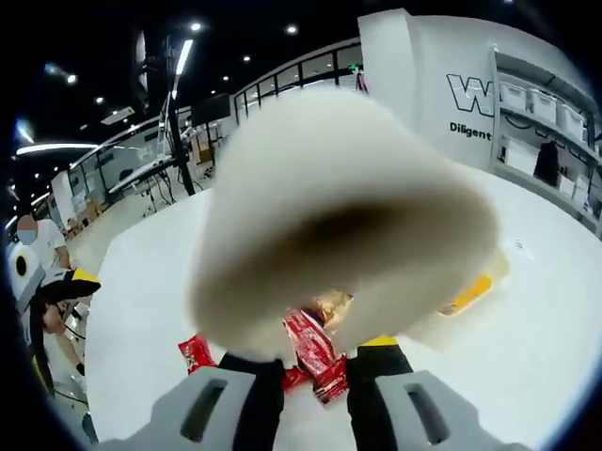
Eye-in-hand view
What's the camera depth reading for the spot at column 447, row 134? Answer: 1.72 m
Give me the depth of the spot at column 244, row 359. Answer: 0.07 m
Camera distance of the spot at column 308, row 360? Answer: 0.12 m
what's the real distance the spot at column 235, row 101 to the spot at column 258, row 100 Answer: 1.05 m
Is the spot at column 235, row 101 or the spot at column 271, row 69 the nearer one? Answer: The spot at column 271, row 69
